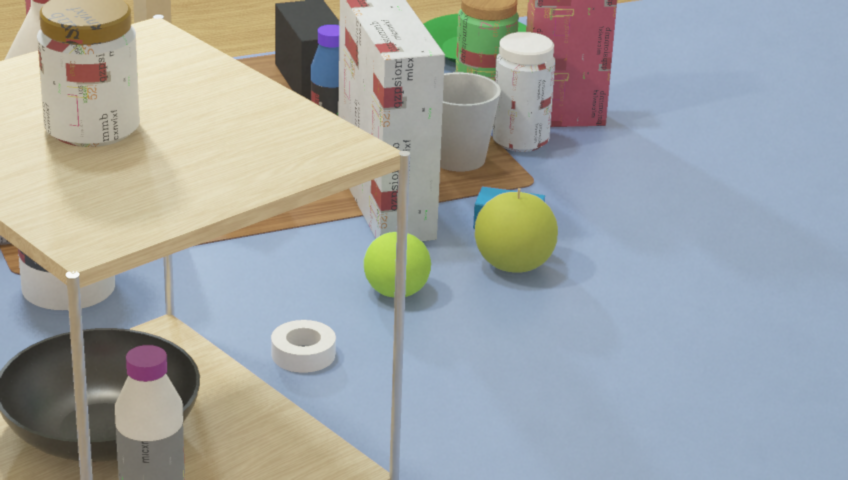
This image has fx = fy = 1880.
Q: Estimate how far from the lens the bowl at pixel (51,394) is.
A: 160cm
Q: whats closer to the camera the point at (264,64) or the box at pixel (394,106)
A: The box at pixel (394,106)
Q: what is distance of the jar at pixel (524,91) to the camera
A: 203cm
